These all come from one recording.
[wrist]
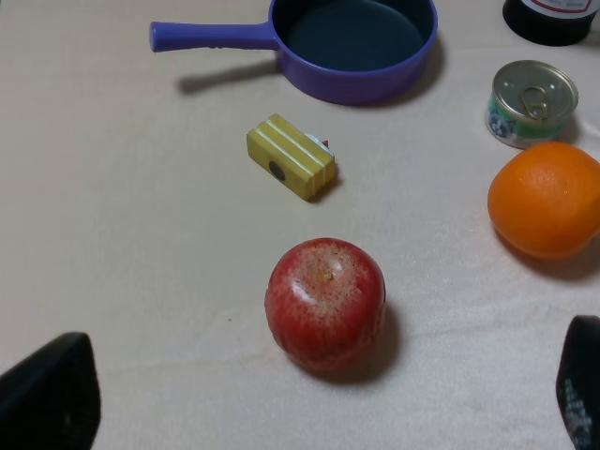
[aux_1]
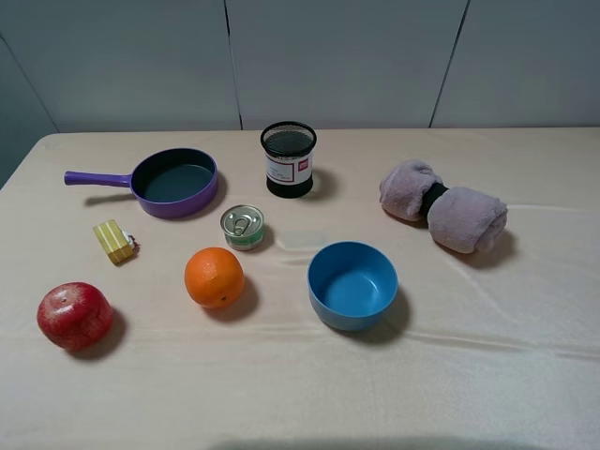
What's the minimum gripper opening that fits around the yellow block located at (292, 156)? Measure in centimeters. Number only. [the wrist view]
3.9
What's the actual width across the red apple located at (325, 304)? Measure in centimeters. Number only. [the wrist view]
7.0
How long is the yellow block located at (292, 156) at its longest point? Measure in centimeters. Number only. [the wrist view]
7.0
